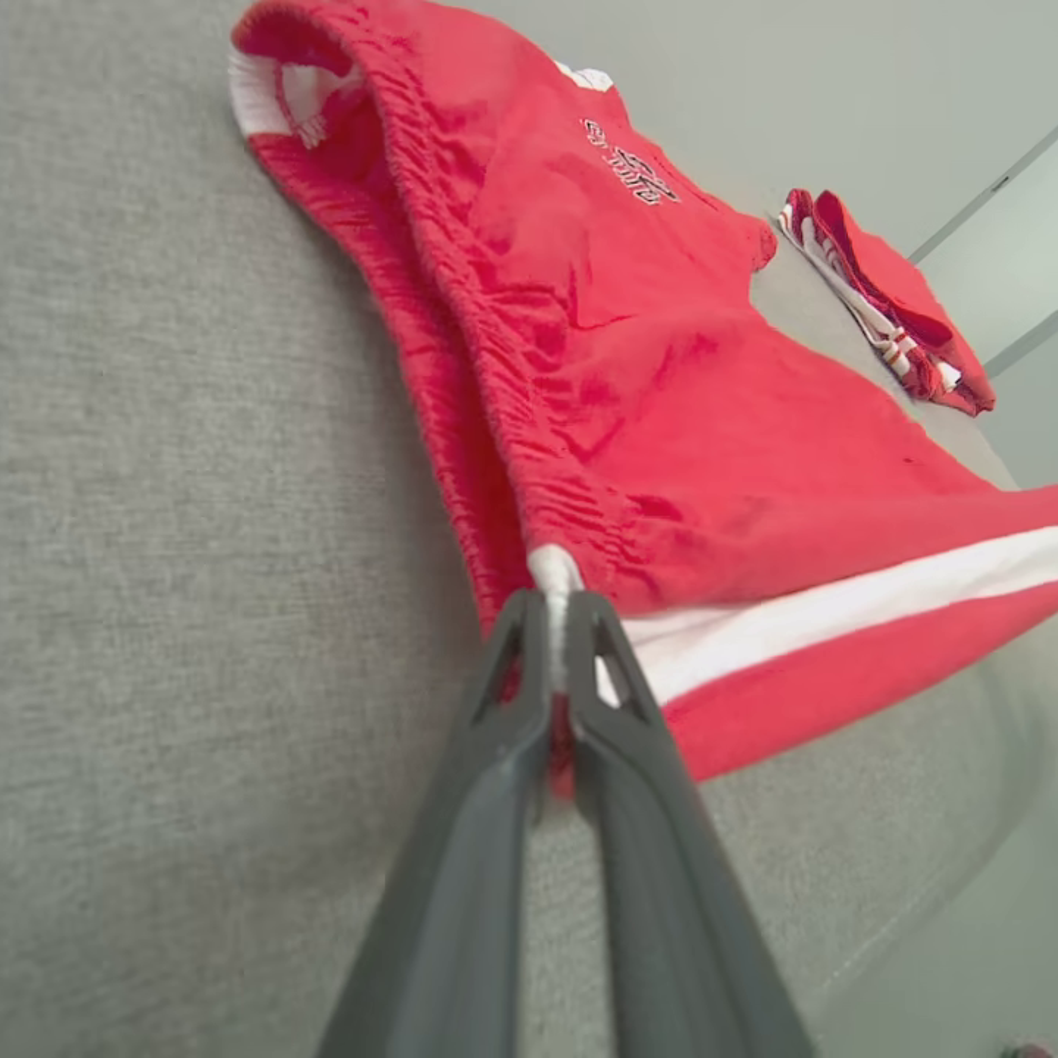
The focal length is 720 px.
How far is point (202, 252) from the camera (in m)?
0.150
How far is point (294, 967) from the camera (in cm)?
10.8
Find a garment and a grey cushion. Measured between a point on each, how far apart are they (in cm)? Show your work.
Garment: at (491, 218), depth ~ 19.4 cm
Grey cushion: at (53, 622), depth ~ 10.4 cm
Difference in the image plane ~ 11.5 cm
Depth difference = 19.4 - 10.4 = 9.0 cm
Distance = sqrt(difference in the image plane**2 + depth difference**2) = sqrt(11.5**2 + 9.0**2) = 14.6 cm
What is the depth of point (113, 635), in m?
0.108
